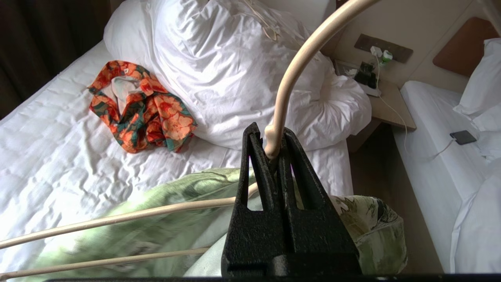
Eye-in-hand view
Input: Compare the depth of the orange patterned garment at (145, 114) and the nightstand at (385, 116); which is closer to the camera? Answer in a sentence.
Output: Of the orange patterned garment at (145, 114) and the nightstand at (385, 116), the one in front from the camera's view is the orange patterned garment.
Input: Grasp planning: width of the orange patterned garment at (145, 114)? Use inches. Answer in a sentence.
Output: The estimated width of the orange patterned garment at (145, 114) is 9.0in.
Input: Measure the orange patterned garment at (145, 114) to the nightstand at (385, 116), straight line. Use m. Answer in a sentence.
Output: The estimated distance from the nightstand at (385, 116) to the orange patterned garment at (145, 114) is 1.245m.
